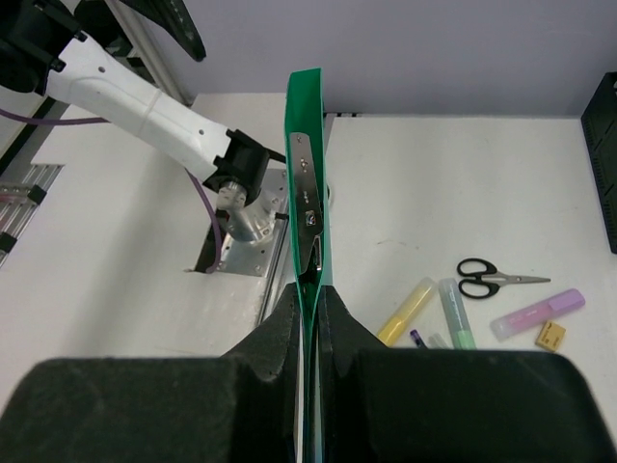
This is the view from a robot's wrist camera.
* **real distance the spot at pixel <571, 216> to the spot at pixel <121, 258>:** 69.8 centimeters.
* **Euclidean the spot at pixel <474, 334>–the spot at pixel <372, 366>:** 49.8 centimeters.
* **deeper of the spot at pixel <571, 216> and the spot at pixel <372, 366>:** The spot at pixel <571, 216>.
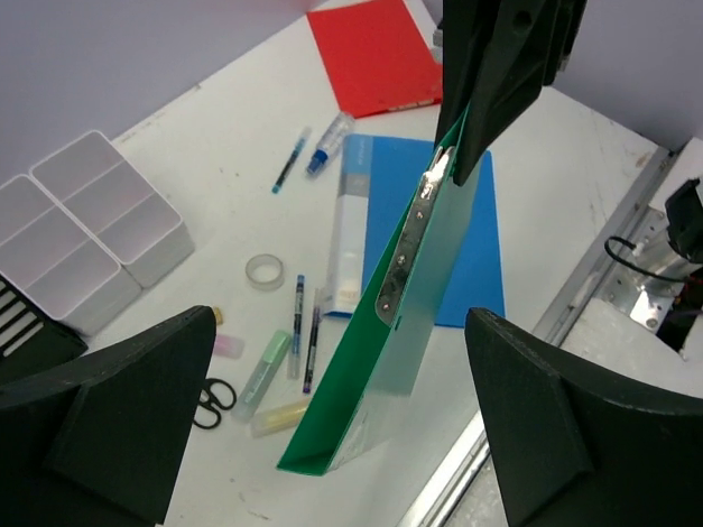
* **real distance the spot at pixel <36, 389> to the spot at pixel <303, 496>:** 47.3 centimeters.
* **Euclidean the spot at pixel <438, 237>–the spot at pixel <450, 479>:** 37.7 centimeters.
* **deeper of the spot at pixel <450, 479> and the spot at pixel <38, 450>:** The spot at pixel <450, 479>.
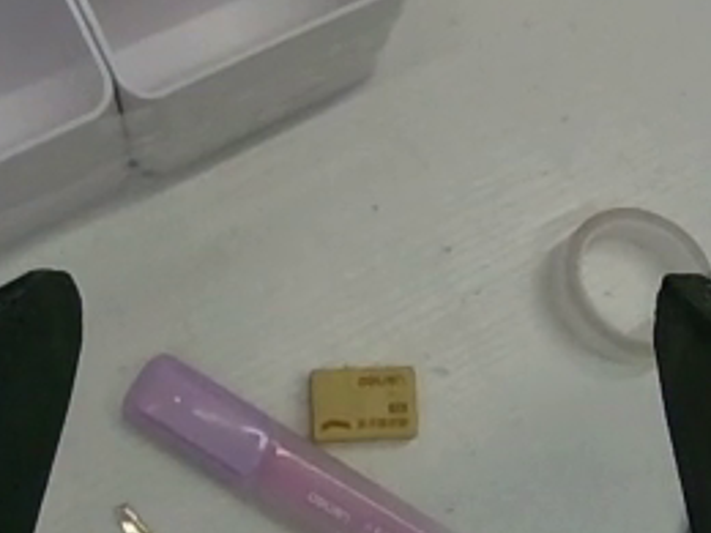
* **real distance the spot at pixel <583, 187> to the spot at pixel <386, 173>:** 6.9 centimeters.
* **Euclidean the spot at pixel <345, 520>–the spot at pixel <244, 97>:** 12.9 centimeters.
